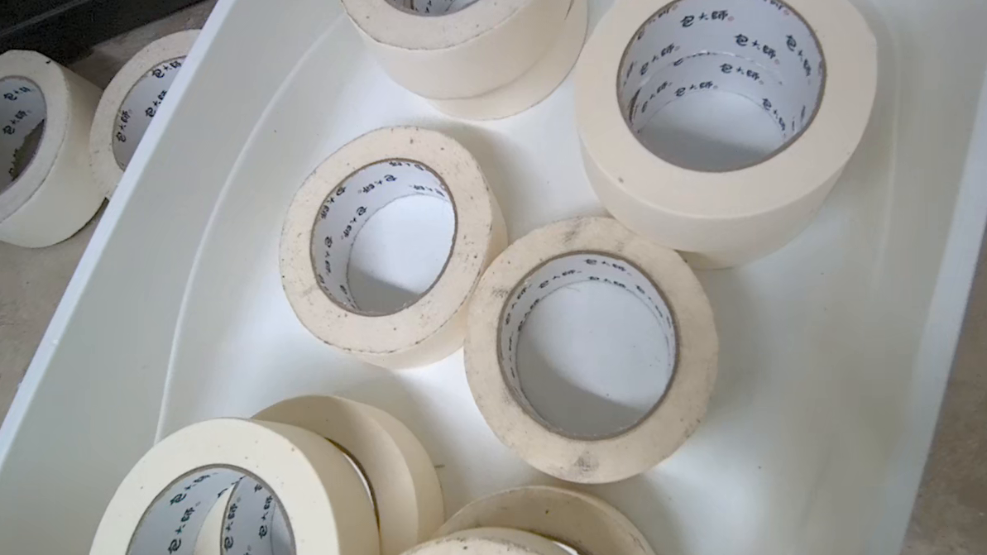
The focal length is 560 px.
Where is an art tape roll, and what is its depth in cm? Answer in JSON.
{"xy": [743, 22], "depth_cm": 24.8}
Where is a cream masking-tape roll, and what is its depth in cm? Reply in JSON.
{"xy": [15, 126], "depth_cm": 39.1}
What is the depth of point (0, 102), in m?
0.381
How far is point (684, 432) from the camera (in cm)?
23.1
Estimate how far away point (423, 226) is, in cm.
32.1
